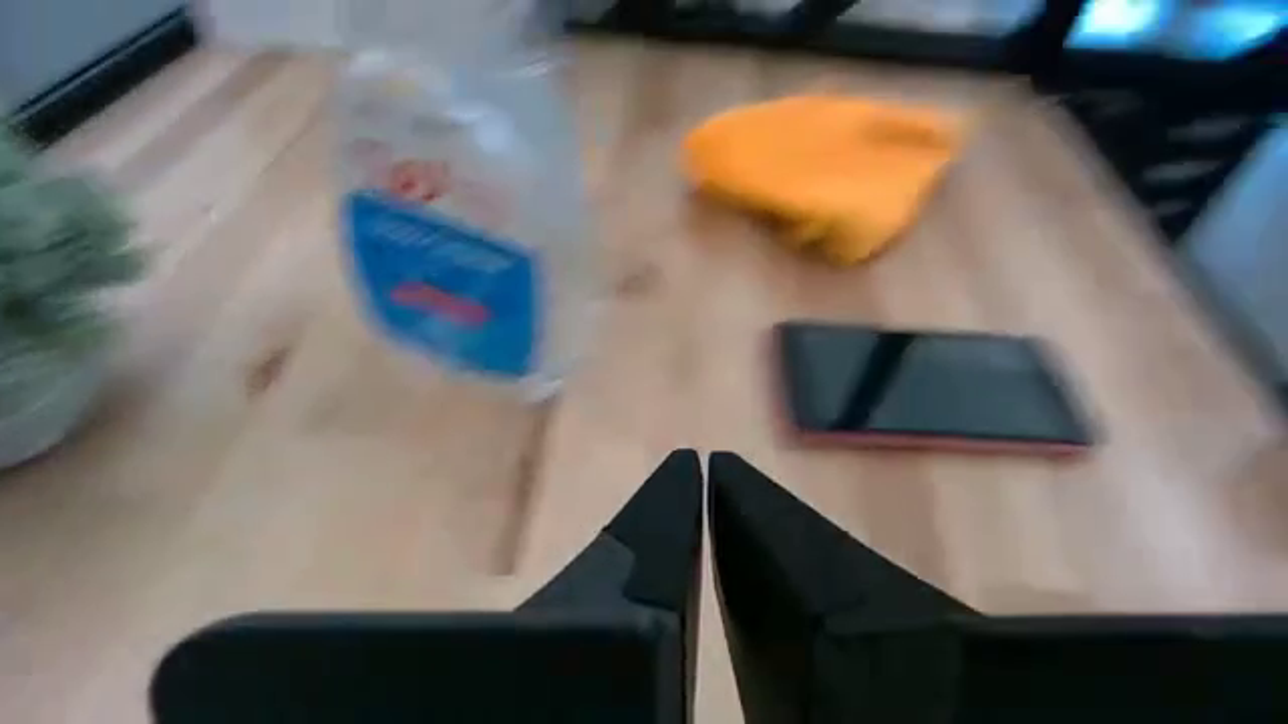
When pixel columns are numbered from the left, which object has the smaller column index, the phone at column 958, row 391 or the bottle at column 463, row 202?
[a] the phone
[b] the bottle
b
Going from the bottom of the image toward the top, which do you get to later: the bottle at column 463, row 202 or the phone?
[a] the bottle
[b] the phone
a
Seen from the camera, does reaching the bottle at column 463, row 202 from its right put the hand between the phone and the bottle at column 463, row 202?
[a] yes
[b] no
a
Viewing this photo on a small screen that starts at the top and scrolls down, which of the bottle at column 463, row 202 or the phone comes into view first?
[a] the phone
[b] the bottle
b
